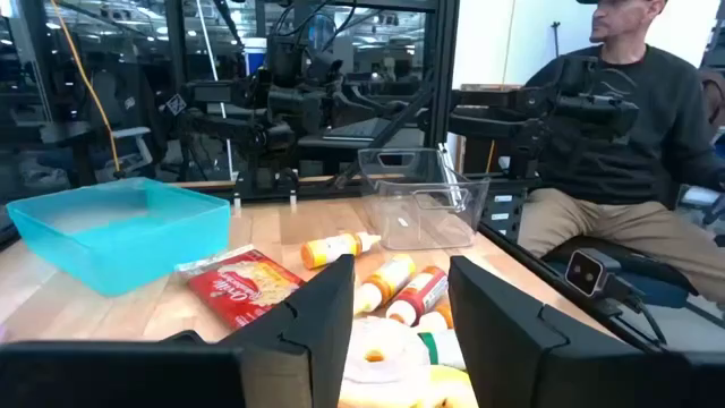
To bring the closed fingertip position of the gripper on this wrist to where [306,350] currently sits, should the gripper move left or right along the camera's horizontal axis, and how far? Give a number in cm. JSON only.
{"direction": "left", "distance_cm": 1.9}

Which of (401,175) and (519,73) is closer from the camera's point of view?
(401,175)

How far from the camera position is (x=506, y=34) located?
3505 millimetres

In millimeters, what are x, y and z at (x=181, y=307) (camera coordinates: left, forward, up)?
(204, 404, -111)

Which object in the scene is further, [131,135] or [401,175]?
[131,135]

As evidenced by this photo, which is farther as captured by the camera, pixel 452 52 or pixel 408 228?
pixel 452 52

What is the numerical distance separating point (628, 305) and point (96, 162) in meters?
2.61

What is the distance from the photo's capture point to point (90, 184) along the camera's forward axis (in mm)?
2032

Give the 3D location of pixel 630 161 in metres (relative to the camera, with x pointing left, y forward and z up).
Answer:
(-0.701, 0.962, 0.123)

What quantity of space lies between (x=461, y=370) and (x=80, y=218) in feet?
2.01

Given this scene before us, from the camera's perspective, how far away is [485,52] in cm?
352.1

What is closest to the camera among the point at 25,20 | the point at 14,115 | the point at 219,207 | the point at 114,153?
the point at 219,207

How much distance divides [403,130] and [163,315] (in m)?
0.59

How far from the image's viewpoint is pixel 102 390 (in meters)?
0.04

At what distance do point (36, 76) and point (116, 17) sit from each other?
27.82 inches

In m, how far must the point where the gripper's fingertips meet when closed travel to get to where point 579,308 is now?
0.41

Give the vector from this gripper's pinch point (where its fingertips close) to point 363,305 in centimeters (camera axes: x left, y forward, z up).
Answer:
(1.3, 27.5, -8.3)

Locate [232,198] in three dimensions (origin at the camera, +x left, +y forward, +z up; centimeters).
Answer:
(26.3, 72.3, 1.8)

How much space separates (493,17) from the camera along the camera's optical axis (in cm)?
342.6

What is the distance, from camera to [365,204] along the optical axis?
73.2cm

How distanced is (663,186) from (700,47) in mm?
2756

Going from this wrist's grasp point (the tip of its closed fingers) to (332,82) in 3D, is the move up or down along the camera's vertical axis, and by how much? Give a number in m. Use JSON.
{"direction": "up", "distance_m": 0.236}

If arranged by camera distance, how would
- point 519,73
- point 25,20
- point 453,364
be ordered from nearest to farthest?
point 453,364
point 25,20
point 519,73

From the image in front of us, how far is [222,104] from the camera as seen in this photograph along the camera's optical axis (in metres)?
0.72

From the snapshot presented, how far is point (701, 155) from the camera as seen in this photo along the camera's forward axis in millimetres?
917

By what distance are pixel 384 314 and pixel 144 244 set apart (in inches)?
11.62

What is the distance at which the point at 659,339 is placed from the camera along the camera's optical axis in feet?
1.22
